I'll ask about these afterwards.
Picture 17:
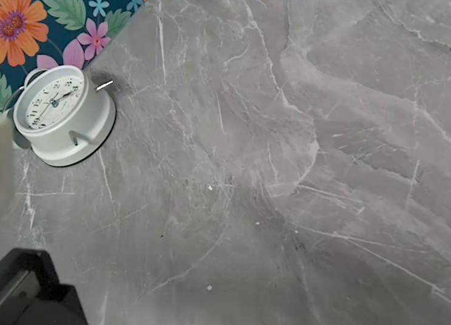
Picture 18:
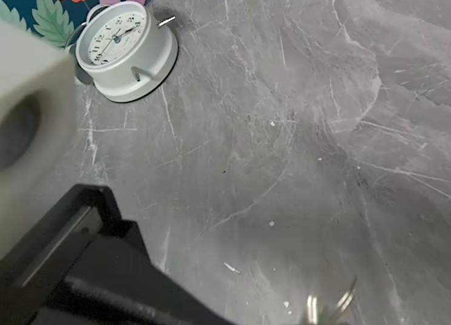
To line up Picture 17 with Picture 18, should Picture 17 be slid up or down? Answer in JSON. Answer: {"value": "up"}
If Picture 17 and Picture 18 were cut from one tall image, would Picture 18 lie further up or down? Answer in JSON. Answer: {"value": "down"}
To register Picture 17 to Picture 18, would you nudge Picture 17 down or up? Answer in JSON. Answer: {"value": "up"}
